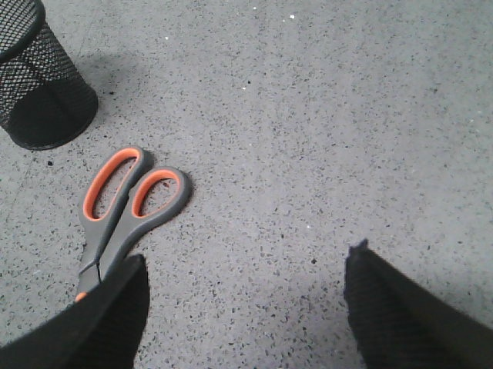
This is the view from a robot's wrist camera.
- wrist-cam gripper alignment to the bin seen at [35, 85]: left: 15.6 cm; up: 3.5 cm
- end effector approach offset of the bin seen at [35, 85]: 19.1 cm
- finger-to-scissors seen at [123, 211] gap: 18.5 cm
